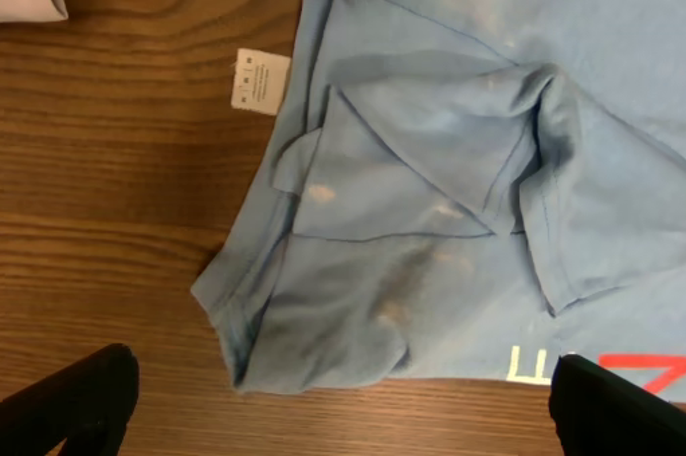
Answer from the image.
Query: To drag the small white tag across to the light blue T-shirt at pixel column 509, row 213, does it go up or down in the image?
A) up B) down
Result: B)
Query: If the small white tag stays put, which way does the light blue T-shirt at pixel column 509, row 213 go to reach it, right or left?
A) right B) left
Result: B)
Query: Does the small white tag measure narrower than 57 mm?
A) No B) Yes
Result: B)
